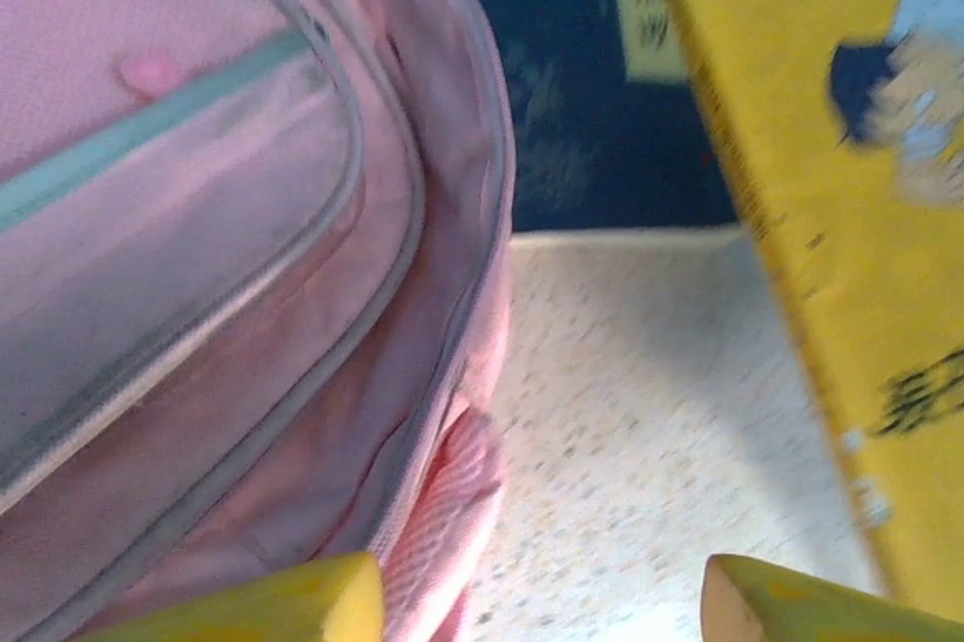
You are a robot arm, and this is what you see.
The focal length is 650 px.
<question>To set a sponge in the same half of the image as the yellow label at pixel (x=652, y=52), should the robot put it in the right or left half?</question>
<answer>right</answer>
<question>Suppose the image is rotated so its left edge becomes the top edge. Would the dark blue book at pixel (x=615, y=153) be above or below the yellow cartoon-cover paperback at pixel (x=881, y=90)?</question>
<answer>above</answer>
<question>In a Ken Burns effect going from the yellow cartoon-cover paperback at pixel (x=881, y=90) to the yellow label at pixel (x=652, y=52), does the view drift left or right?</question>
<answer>left</answer>
